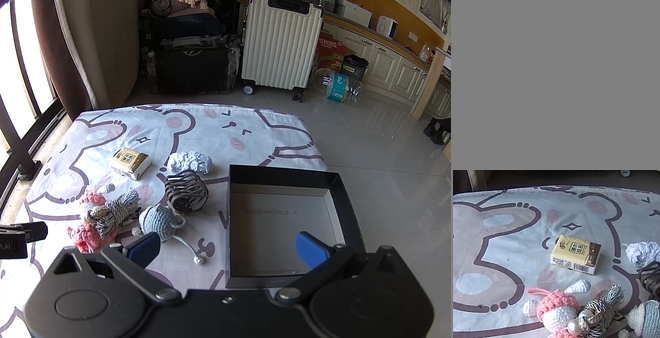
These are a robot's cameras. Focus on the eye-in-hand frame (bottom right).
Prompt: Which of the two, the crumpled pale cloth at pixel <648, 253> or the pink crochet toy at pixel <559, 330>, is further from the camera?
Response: It's the crumpled pale cloth.

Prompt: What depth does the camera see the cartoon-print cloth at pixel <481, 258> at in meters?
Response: Approximately 0.404 metres.

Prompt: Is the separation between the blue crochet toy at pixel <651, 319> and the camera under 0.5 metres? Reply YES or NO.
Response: YES.

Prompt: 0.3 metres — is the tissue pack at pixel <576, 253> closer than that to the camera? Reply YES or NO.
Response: NO.

